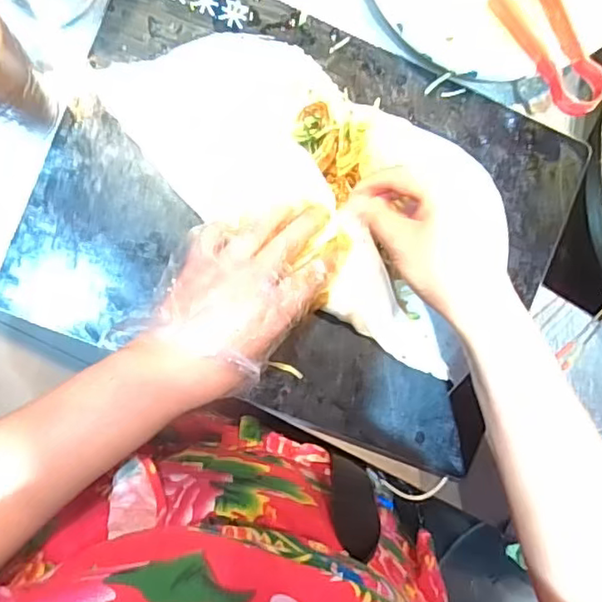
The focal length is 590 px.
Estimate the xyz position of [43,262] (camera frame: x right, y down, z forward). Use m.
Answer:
(-0.191, -0.029, 0.439)

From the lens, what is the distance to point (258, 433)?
1.746 feet

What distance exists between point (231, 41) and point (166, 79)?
0.189 feet

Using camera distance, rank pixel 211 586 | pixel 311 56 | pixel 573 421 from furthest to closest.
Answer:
pixel 311 56
pixel 573 421
pixel 211 586

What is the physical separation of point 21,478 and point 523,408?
285mm

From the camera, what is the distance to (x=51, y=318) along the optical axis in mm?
439

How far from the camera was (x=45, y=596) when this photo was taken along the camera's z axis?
208 mm

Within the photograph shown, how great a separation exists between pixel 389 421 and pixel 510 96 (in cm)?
29.8

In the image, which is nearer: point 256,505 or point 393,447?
point 256,505

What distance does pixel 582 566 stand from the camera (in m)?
0.328

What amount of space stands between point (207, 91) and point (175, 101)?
0.025 metres

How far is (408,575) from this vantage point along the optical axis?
0.407 m

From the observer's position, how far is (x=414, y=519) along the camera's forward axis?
41.37 inches

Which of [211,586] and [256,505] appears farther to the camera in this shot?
[256,505]

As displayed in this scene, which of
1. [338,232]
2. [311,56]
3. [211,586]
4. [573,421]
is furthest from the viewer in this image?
[311,56]

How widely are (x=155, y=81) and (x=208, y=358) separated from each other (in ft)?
0.747

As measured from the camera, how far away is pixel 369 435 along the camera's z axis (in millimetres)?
474

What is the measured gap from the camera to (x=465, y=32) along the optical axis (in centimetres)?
46.7

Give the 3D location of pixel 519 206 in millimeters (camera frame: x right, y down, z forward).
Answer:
(181, -78, 489)

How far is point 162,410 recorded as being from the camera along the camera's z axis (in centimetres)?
35.0

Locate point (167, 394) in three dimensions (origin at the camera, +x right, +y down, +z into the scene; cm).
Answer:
(-7.9, 5.6, 35.0)

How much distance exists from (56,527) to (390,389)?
26.1cm
